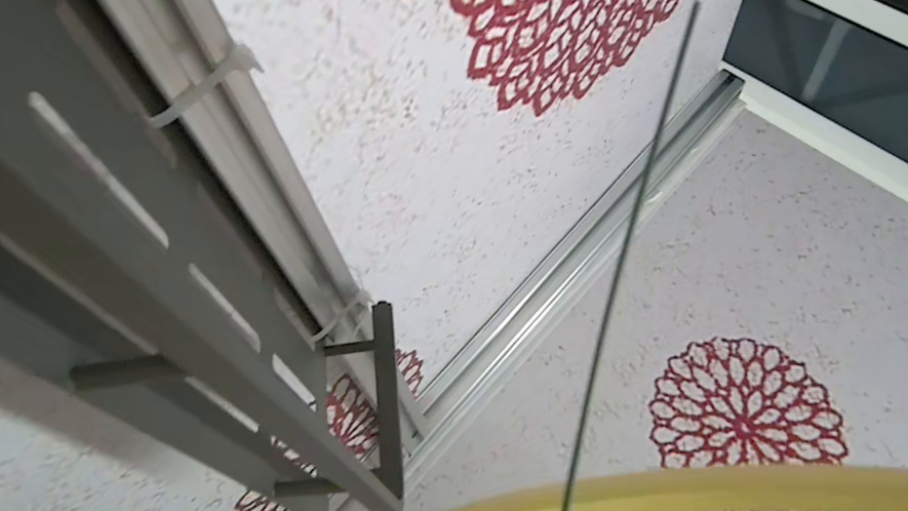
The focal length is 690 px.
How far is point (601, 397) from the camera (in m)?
0.683
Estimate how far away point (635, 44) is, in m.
0.587
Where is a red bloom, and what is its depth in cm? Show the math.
Location: (740, 406)
Endpoints: (649, 404), (828, 399)
Size in the image = sqrt((828 - 649)^2 + (404 - 399)^2) = 179 px
Physical size ≈ 16.6 cm
Depth = focal length * physical size / size in the image = 690 * 16.6 / 179 = 64.0 cm
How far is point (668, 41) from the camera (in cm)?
63.7
